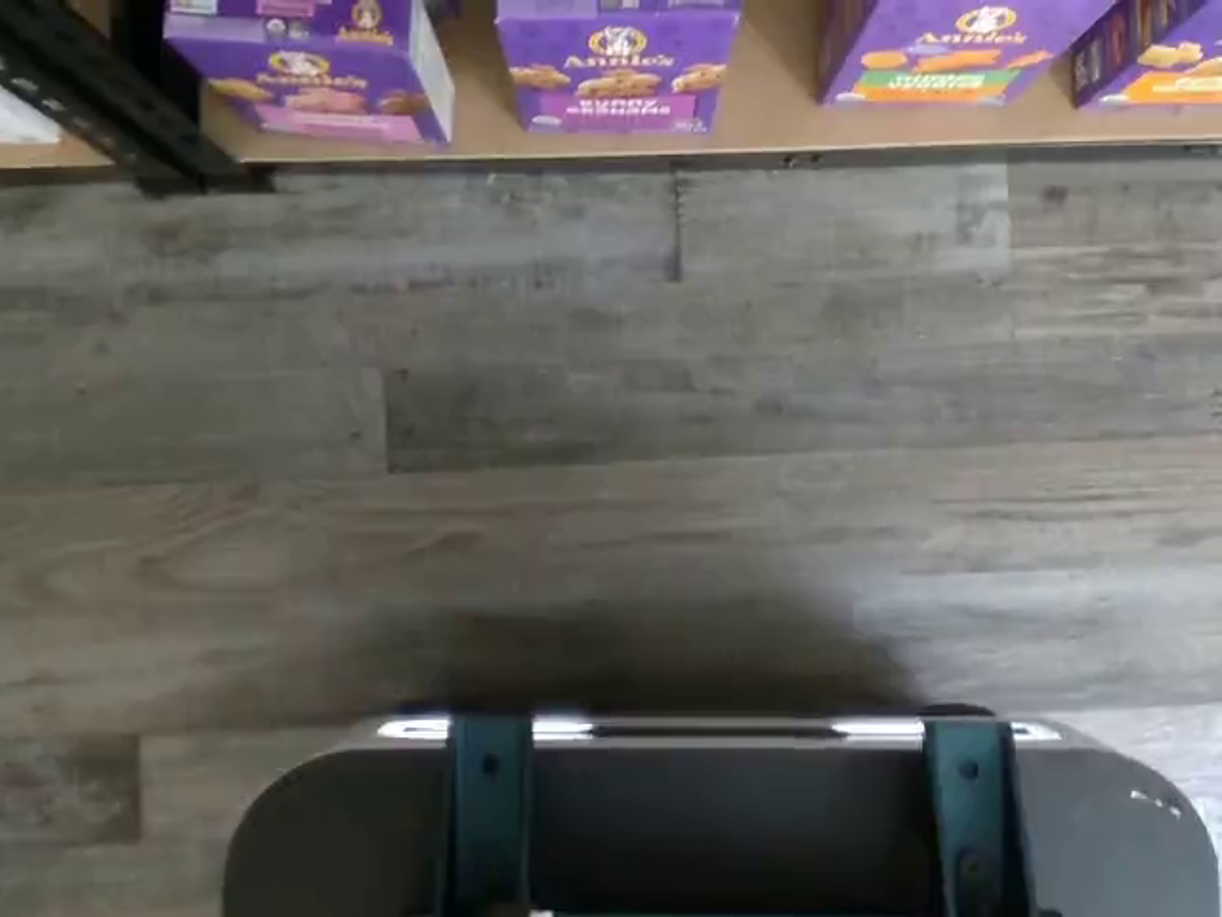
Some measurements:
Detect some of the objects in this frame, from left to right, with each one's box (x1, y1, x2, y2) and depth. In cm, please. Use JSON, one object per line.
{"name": "purple snack box", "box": [164, 0, 454, 143], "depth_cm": 68.6}
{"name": "purple snack box", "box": [496, 0, 743, 134], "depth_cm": 71.8}
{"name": "purple snack box", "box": [819, 0, 1111, 105], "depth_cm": 74.0}
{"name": "purple snack box", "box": [1073, 0, 1222, 107], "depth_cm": 74.3}

